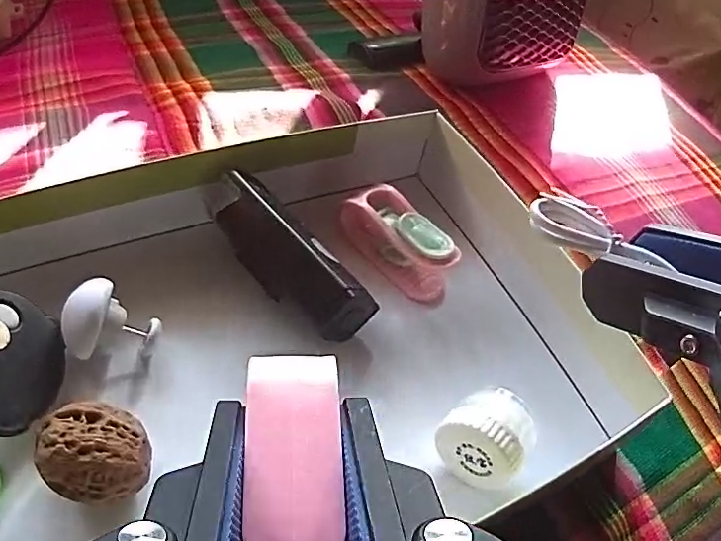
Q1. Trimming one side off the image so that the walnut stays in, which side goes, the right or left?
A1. right

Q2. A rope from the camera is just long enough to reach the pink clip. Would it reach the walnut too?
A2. yes

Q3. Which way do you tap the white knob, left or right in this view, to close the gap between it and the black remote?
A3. right

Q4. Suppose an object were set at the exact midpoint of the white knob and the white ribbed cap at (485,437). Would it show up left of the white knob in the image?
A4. no

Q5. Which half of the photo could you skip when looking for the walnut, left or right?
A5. right

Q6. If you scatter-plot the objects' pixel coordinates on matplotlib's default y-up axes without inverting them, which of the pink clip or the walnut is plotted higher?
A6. the walnut

